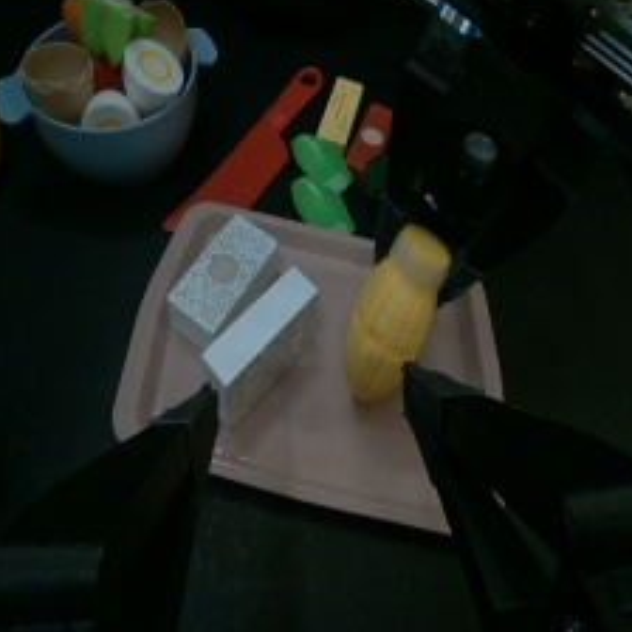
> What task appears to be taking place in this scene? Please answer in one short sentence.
A robot appears to be sorting or arranging toy food items on a tray.
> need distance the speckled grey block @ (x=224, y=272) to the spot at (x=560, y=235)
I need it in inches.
10.8 inches
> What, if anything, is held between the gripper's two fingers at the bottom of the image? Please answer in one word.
Nothing
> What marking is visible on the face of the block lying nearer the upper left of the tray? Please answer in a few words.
Dark speckles around a plain round spot.
